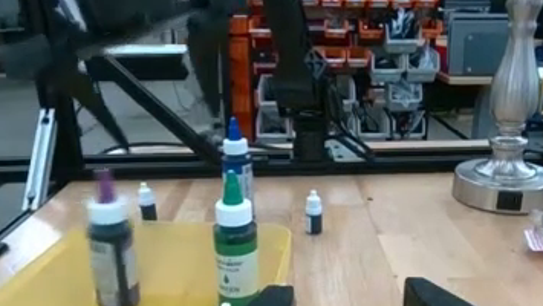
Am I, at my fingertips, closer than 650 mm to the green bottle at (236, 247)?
Yes
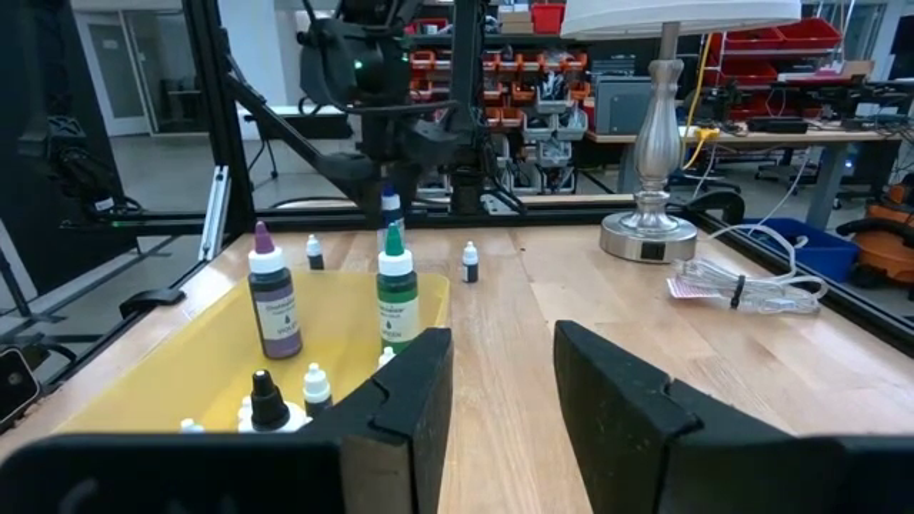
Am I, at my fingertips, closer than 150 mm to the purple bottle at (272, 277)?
No
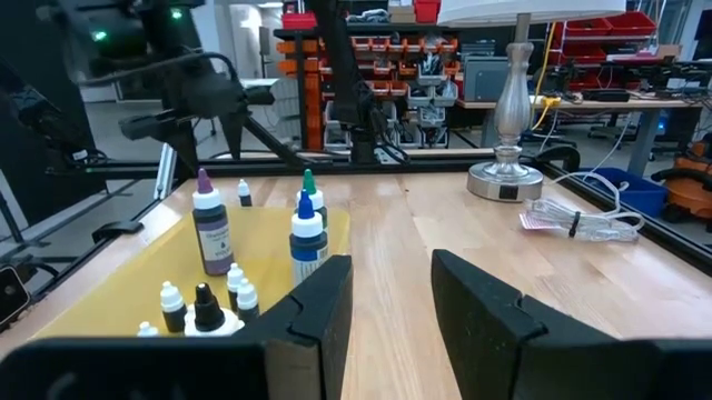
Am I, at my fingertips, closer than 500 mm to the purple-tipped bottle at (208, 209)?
Yes
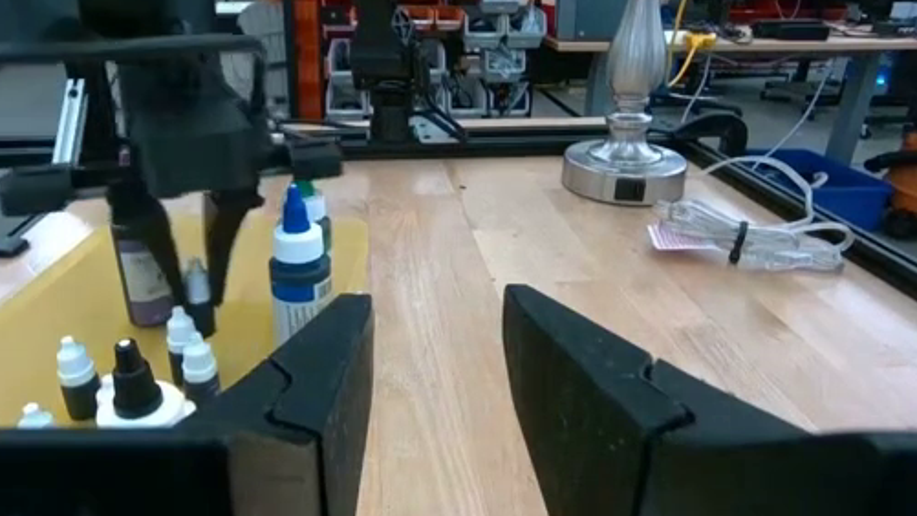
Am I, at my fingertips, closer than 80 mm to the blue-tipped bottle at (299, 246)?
No
